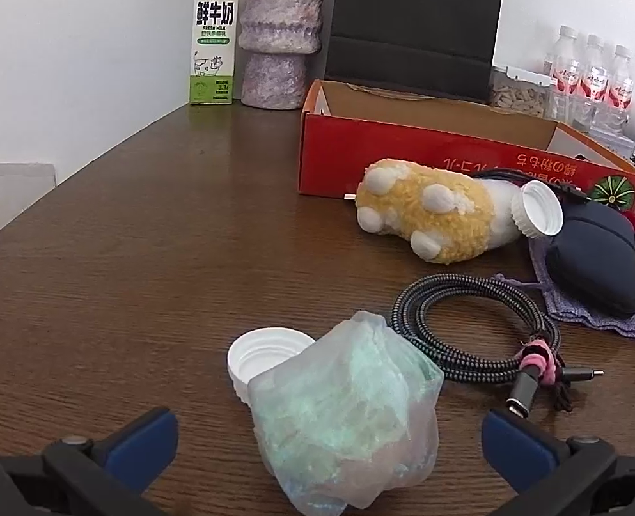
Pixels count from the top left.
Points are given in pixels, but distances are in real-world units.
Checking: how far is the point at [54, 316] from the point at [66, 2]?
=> Around 84.7 cm, point to point.
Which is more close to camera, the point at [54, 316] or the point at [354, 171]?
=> The point at [54, 316] sits closer.
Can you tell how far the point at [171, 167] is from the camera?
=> The depth is 45.5 cm.
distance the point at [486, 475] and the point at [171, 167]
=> It's about 39.8 cm.
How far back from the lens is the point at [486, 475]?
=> I'd say 17.0 cm.
